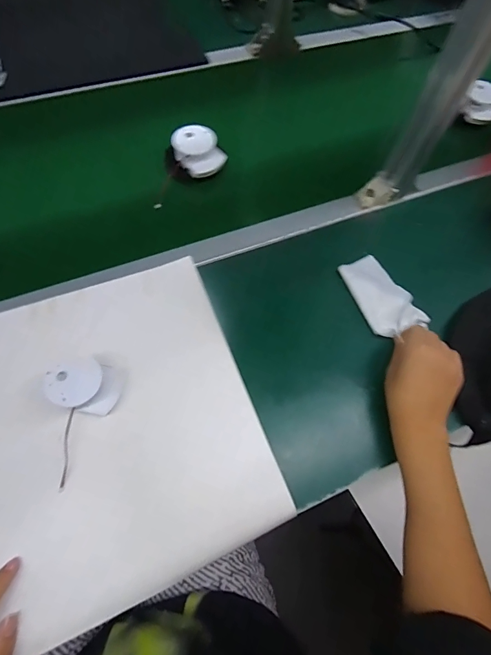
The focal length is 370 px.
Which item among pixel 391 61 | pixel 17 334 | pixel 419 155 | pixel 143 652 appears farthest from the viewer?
pixel 391 61

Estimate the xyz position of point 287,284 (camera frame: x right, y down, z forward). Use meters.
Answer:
(0.060, -0.061, 0.529)

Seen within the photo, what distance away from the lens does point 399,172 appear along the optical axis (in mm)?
567

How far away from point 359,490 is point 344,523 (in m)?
0.108

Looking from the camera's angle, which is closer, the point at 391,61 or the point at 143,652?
the point at 143,652

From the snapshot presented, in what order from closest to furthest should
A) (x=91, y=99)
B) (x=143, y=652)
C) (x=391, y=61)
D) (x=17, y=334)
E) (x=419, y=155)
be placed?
(x=143, y=652), (x=17, y=334), (x=419, y=155), (x=91, y=99), (x=391, y=61)

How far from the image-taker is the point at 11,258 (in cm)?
52.2

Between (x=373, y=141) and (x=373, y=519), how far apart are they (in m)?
0.901

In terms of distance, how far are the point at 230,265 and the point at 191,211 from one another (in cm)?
15.2

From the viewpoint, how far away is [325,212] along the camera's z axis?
1.955 ft

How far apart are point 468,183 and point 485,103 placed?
8.34 inches

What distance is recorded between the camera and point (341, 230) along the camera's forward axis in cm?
58.5

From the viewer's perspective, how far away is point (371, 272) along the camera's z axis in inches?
21.57

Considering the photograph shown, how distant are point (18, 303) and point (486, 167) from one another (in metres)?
0.822

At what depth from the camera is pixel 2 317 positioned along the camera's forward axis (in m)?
0.482

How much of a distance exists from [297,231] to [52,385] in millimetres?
399

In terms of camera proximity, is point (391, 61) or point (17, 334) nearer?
point (17, 334)

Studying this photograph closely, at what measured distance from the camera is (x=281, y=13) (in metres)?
0.717

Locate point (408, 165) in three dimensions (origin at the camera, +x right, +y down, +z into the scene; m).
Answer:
(0.243, -0.242, 0.552)

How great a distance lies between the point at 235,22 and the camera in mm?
826

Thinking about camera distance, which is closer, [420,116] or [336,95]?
[420,116]

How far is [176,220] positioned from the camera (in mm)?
609

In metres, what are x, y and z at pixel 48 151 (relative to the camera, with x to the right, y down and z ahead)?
(-0.376, -0.336, 0.708)
